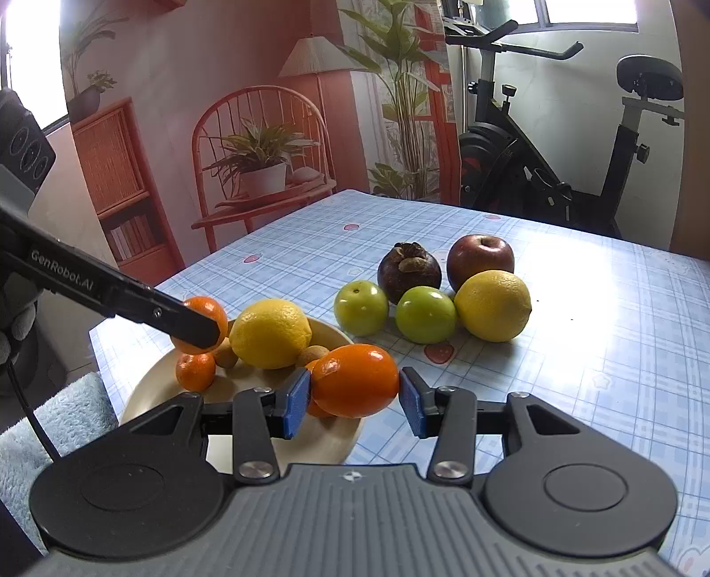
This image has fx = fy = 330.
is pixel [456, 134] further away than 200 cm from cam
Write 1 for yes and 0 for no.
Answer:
0
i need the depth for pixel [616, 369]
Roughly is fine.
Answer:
19 cm
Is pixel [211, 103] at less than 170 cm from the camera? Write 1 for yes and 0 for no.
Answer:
1
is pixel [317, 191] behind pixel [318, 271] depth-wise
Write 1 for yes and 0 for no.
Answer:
1
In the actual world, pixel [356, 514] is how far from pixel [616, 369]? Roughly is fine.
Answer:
25 cm
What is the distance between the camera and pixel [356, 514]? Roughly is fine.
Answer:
5 cm
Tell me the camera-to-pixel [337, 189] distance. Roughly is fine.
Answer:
103 cm
